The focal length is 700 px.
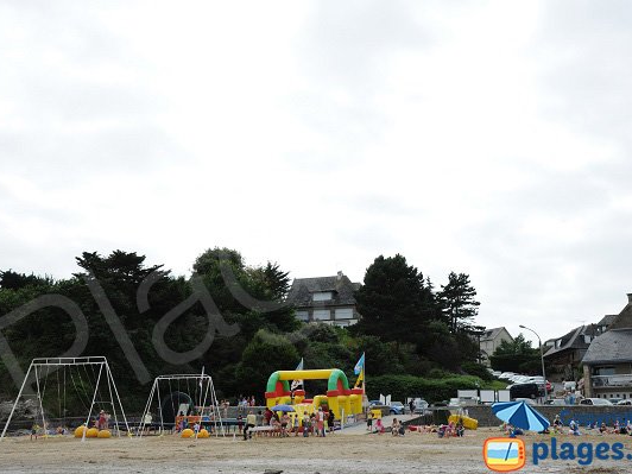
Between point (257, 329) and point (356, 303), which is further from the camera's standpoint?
point (356, 303)

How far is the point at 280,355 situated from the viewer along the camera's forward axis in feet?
158

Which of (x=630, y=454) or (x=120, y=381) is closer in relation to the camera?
(x=630, y=454)

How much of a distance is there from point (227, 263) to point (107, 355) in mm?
28101

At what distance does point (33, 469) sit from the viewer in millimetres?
17352

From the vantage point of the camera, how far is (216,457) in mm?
20905

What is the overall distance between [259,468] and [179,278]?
3985 cm

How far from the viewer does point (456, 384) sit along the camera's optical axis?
185 feet

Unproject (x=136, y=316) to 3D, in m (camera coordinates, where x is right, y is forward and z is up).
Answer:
(-12.12, 47.11, -5.36)

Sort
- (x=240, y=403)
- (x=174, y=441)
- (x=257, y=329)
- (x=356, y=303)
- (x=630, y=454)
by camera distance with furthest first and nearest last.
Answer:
1. (x=356, y=303)
2. (x=257, y=329)
3. (x=240, y=403)
4. (x=174, y=441)
5. (x=630, y=454)

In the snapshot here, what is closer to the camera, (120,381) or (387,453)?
(387,453)

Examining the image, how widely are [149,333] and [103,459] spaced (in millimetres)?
26642

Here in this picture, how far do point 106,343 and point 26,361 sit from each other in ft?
15.7

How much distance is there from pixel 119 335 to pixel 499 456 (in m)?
35.0

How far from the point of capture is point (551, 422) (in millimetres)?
39289

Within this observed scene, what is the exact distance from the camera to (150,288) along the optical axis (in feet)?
160

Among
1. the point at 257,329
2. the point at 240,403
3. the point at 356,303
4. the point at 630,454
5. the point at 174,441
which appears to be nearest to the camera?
the point at 630,454

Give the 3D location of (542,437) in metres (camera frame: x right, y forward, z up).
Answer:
(9.74, 30.43, -8.65)

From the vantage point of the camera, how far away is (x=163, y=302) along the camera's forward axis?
49.3m

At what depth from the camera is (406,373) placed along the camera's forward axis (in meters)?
60.7

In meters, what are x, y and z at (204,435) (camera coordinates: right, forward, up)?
(-5.06, 31.90, -9.03)

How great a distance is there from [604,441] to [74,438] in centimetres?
2276

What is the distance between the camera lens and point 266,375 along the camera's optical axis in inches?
1883
